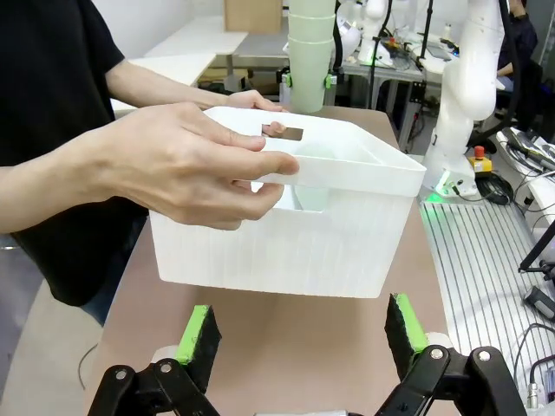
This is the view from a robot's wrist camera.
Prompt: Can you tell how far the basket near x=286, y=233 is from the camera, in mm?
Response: about 317 mm

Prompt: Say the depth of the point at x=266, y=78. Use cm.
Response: about 337.2 cm

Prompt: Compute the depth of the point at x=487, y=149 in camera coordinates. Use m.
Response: about 2.410 m

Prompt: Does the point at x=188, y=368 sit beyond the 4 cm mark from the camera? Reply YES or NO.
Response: YES

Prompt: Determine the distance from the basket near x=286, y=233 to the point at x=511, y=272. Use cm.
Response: about 77.0 cm

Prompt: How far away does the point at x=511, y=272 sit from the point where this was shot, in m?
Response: about 0.721 m

